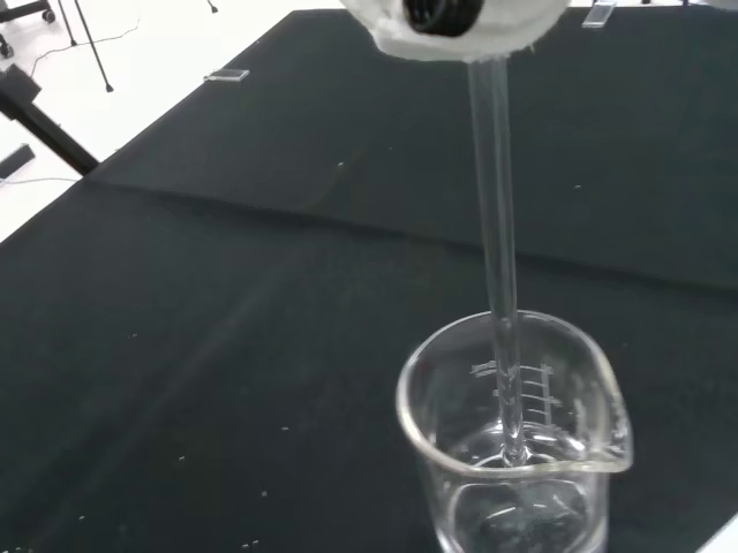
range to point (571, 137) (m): 0.493
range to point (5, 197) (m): 2.173
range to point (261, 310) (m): 0.423
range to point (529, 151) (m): 0.491
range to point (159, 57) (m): 2.835
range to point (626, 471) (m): 0.299
